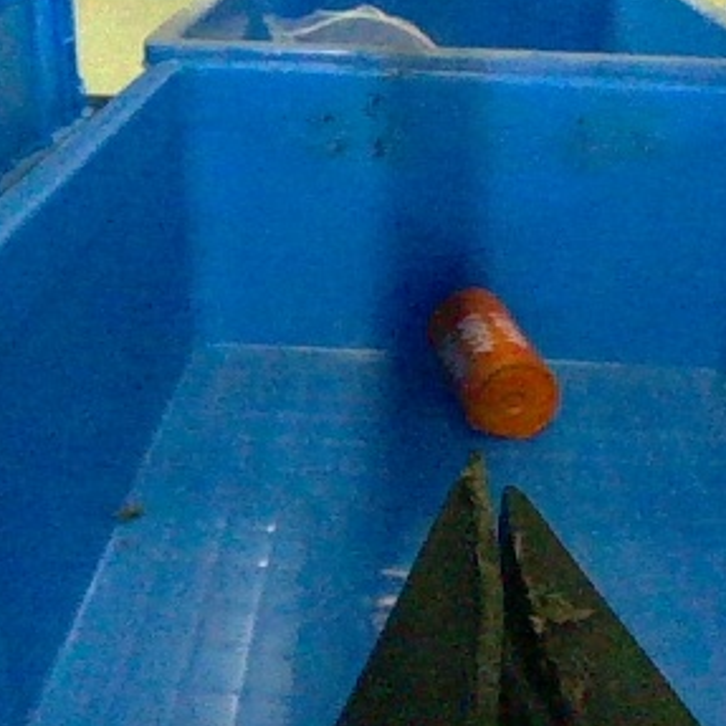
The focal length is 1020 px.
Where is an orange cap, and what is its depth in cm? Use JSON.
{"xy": [502, 375], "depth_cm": 47.0}
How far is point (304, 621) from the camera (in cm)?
38.1
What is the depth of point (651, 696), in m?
0.071
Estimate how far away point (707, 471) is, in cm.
46.8
